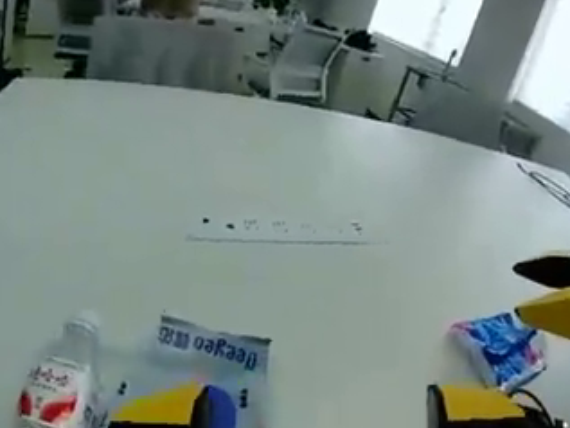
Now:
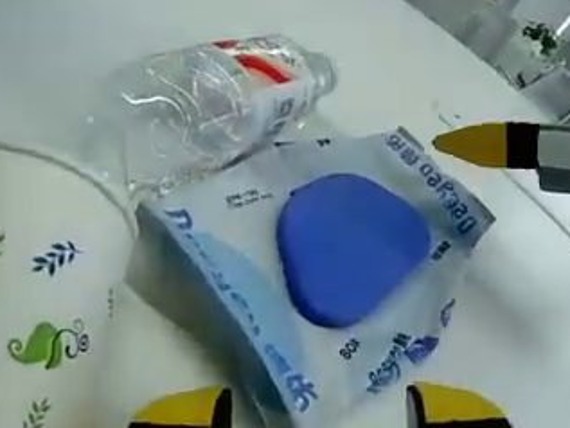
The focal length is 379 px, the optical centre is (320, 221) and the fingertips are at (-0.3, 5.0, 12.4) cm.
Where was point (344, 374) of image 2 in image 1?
out of view
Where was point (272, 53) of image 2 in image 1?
[54, 387]
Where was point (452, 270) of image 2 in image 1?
[259, 408]
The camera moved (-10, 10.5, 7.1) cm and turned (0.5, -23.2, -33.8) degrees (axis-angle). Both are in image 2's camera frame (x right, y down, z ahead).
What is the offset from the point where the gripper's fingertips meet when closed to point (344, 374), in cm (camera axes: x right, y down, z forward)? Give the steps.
In image 1: out of view, so can't triangulate
Depth by eye ≈ 14.8 cm
Right of the camera ≈ 1.0 cm
Down from the camera ≈ 6.3 cm
Offset = (right, down, depth) − fingertips = (1.0, 6.3, 14.8) − (-0.3, 5.0, 12.4) = (1.3, 1.3, 2.4) cm
Between the fingers? no
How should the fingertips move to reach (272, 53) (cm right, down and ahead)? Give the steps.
In image 1: (54, 387)
Lens distortion: large, but it has little effect on this depth
Corrected for the turn = (54, 387) rotated by (-0.5, 23.2, 33.8) degrees = (197, 255)
Parallax in y = 255 − 53 = 202 px
Pixels from centre = 255 − 221 = 34 px
Depth = (focal length × move down − pixels from centre × move ahead) / parallax = (379 × 10.5 − 34 × 7.1) / 202 = (3979.5 − 241.4) / 202 = 3738.1 / 202 = 18.5 cm
Right of the camera ≈ -2.5 cm
Down from the camera ≈ -8.9 cm
Offset = (right, down, depth) − fingertips = (-2.5, -8.9, 18.5) − (-0.3, 5.0, 12.4) = (-2.2, -13.9, 6.1) cm
Between the fingers? no
